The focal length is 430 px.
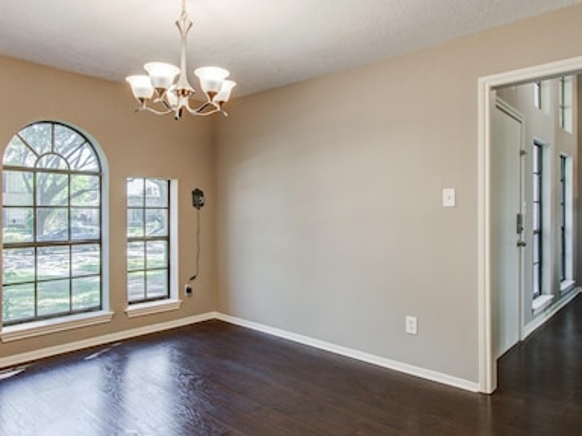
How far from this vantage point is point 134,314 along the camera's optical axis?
4137 millimetres

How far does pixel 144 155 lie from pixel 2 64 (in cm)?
144

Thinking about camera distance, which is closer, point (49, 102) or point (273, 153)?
point (49, 102)

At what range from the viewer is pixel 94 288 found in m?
3.97

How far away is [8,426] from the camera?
7.77 ft

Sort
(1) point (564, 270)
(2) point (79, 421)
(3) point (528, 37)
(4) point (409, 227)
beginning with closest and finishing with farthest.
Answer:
(2) point (79, 421)
(3) point (528, 37)
(4) point (409, 227)
(1) point (564, 270)

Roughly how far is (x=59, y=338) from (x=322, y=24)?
11.0ft

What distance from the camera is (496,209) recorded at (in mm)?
3447

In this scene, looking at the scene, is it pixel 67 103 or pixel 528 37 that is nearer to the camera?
pixel 528 37

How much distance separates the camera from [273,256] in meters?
4.41

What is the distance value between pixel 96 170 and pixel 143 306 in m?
1.45

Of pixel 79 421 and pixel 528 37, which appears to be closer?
pixel 79 421

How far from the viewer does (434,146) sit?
3331mm

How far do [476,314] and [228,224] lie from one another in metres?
2.70

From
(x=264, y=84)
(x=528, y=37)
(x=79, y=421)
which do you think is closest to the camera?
(x=79, y=421)

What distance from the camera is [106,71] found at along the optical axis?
3.61 metres

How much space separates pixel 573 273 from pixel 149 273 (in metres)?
6.12

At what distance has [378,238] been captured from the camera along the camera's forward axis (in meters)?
3.64

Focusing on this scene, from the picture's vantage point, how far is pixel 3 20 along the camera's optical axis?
257 cm

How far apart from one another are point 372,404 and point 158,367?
1.67m

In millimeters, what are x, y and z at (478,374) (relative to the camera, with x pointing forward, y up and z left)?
(3149, -1097, -1289)

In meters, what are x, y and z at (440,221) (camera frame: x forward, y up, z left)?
(3.31, -0.03, -1.09)

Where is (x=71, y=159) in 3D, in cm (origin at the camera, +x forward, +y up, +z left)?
(376, 54, 205)
